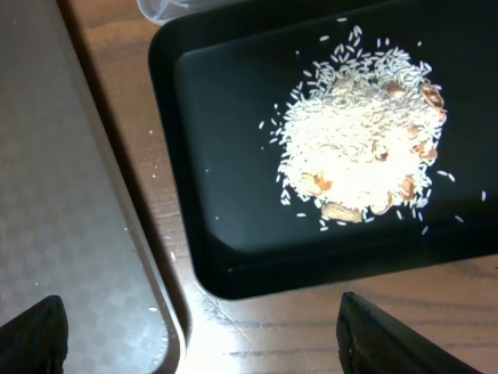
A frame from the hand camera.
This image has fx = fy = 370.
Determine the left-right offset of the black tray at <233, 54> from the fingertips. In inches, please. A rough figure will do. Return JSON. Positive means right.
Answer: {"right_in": 1}
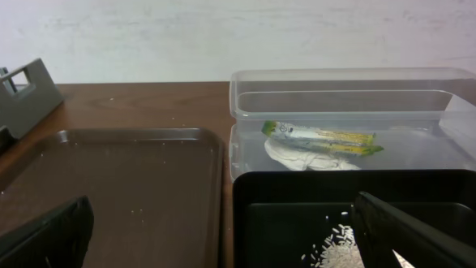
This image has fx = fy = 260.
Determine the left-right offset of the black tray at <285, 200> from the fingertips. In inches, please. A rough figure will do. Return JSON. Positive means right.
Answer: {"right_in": 3}
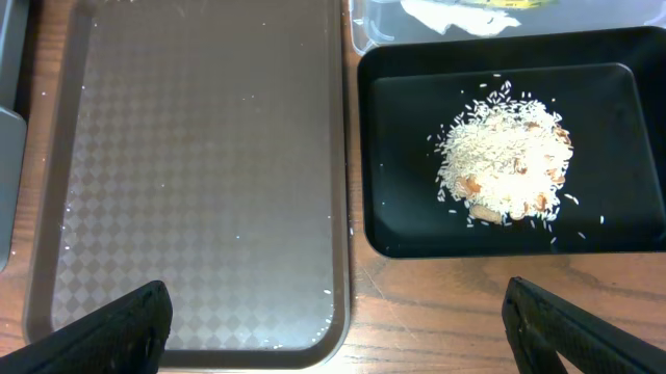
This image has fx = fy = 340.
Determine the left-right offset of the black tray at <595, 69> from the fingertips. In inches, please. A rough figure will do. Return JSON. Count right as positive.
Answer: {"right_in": 10}
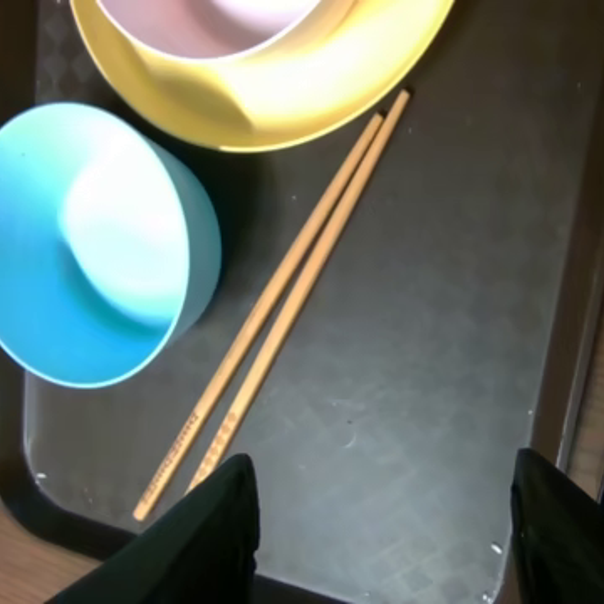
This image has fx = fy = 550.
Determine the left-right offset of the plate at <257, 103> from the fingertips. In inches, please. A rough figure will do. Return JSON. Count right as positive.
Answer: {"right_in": -2}
